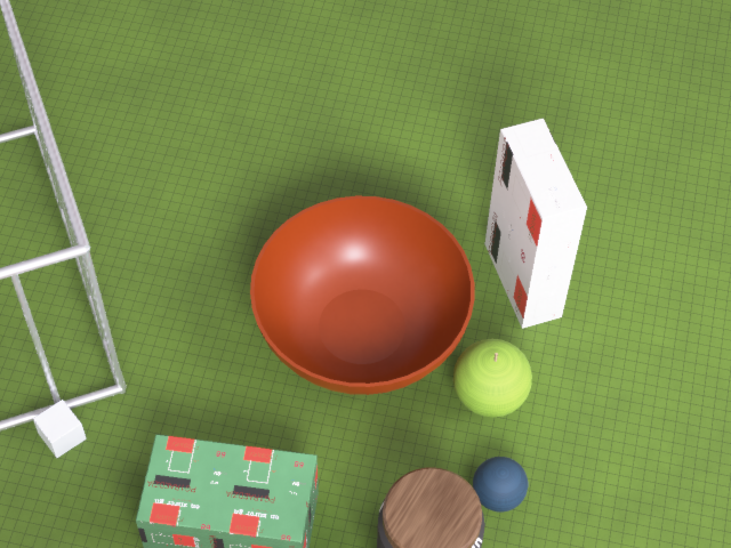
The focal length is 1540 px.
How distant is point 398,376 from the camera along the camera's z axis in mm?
1253

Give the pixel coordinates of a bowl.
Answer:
(362, 293)

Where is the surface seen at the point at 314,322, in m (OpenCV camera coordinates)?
(-0.043, 0.041, 1.291)

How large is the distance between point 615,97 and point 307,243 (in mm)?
338

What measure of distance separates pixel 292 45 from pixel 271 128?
0.331 ft

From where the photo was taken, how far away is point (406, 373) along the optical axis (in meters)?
1.252

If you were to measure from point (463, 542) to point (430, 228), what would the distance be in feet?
1.001

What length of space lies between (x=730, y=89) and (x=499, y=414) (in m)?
0.423

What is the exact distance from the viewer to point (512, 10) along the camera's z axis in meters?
1.485

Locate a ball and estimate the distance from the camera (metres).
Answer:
[500,483], 1.175 metres

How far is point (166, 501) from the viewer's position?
3.720ft

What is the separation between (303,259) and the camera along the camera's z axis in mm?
1299

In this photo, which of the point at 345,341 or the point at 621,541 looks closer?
the point at 621,541

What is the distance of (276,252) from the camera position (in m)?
1.276

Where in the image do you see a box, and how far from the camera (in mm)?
[226, 496], 1137 mm

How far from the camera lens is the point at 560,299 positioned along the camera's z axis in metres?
1.274

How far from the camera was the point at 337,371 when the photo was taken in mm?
1264

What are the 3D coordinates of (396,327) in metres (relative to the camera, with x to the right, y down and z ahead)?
(0.026, 0.044, 1.291)
